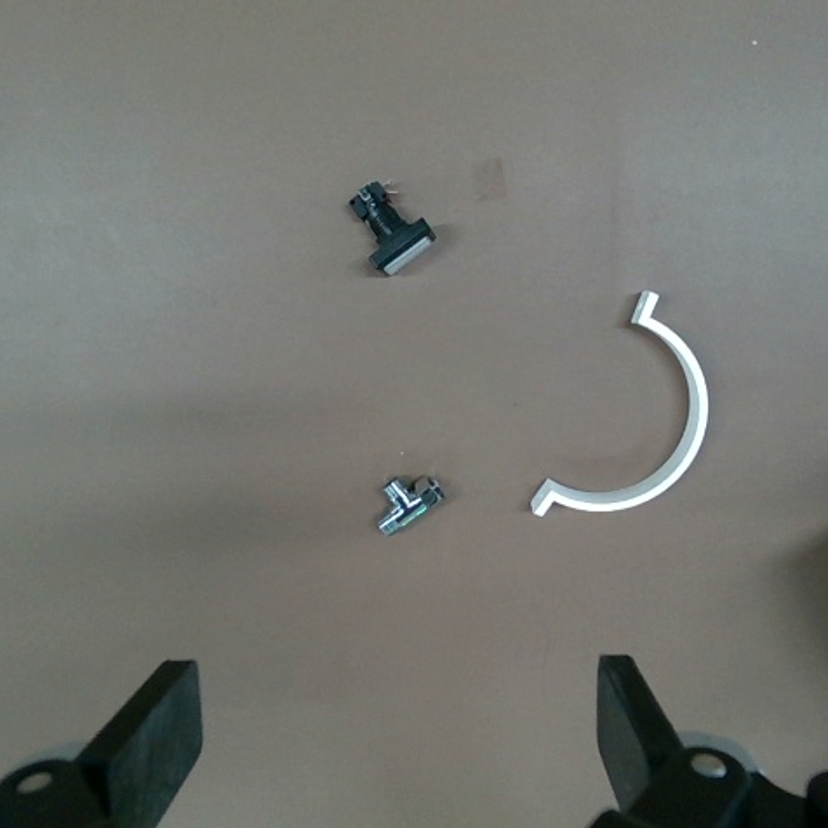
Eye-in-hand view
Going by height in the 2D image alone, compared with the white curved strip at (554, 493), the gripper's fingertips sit lower.
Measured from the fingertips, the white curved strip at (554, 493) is 39.2cm away.
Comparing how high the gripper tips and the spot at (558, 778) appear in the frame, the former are higher.
